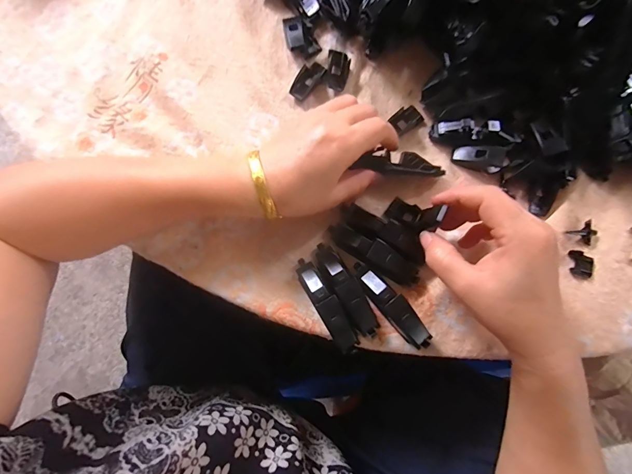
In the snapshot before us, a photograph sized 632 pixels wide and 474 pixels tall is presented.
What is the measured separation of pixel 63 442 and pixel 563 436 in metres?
0.337

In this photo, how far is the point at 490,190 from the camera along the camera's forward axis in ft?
0.723

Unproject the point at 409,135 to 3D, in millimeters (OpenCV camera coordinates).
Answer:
(85, -93, 305)

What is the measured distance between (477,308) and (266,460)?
0.724ft

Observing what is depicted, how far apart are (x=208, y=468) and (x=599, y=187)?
0.392 m

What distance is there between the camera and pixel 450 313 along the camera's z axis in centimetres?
27.5

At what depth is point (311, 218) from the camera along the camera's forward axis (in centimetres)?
28.9

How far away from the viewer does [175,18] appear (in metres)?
0.327

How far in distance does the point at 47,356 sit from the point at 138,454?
1.023 meters

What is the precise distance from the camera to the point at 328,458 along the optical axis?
1.117 ft

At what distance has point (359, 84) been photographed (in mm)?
312

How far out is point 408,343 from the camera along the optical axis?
271mm

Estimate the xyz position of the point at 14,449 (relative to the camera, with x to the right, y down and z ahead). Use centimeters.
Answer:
(-16.7, 11.8, 18.6)

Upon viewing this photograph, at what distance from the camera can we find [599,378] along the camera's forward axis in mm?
621

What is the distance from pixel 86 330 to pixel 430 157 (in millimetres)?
1110

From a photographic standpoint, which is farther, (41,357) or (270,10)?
(41,357)

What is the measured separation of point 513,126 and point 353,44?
0.163 m

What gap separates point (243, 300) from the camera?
0.916 ft

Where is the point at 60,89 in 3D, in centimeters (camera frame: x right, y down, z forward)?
(-23.7, -13.7, 31.2)

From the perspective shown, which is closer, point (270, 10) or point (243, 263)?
point (243, 263)

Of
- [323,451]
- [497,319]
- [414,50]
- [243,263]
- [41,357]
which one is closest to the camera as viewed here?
[497,319]

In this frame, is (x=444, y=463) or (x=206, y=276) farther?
(x=444, y=463)

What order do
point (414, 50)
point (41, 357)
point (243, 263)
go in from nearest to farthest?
point (243, 263)
point (414, 50)
point (41, 357)
